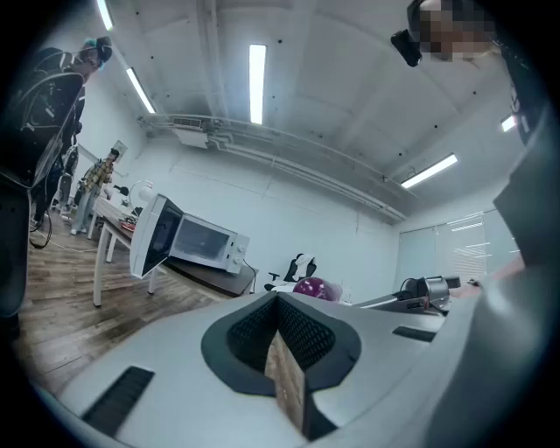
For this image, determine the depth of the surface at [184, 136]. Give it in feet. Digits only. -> 8.3
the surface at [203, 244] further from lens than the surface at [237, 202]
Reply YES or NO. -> NO
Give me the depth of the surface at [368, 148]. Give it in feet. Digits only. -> 8.4
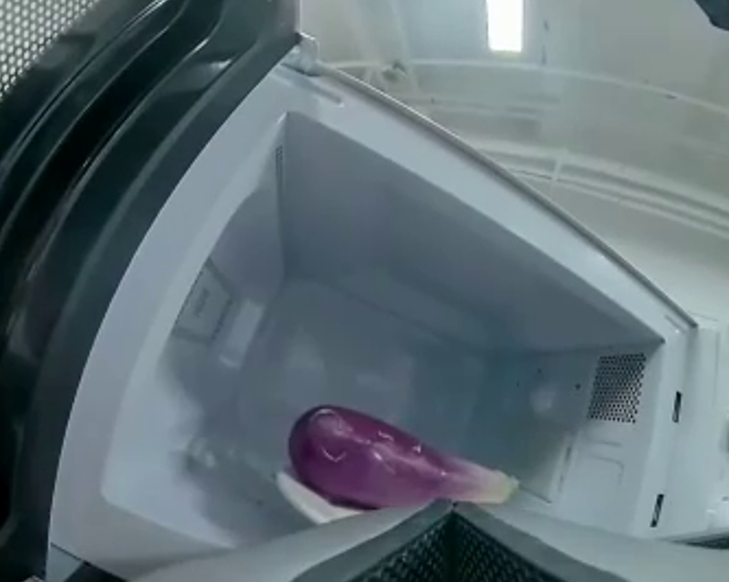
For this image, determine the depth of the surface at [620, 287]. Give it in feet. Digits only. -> 0.5
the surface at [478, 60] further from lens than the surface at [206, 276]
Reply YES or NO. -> YES
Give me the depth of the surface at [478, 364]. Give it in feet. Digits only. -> 1.3
